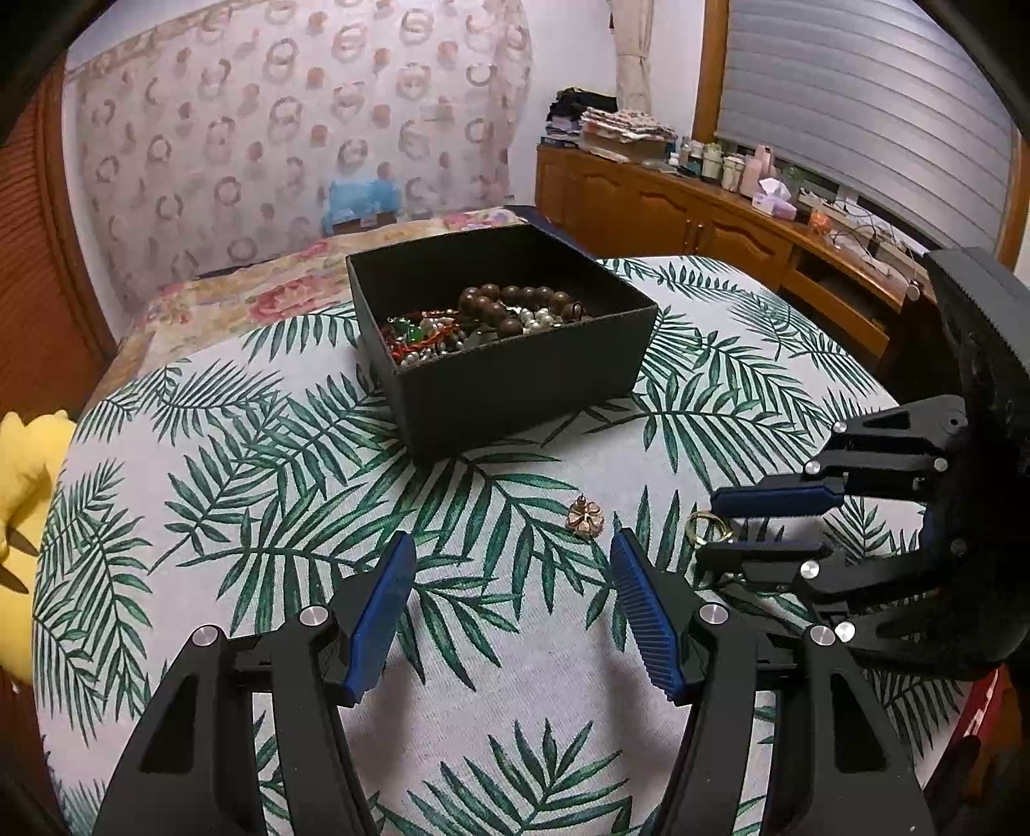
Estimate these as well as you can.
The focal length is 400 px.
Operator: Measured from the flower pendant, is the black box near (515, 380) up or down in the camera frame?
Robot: Up
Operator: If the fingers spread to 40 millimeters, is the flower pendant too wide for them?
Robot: No
